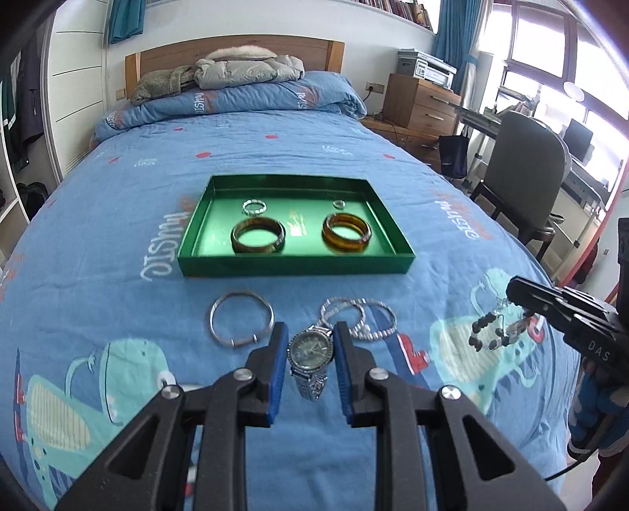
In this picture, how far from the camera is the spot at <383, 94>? 161.6 centimetres.
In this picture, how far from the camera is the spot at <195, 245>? 30.9 centimetres.
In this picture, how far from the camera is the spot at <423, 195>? 52.6 centimetres.
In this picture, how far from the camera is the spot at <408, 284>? 31.0 centimetres.
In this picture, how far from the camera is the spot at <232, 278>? 28.3 centimetres.
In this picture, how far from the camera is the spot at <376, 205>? 41.1 centimetres.
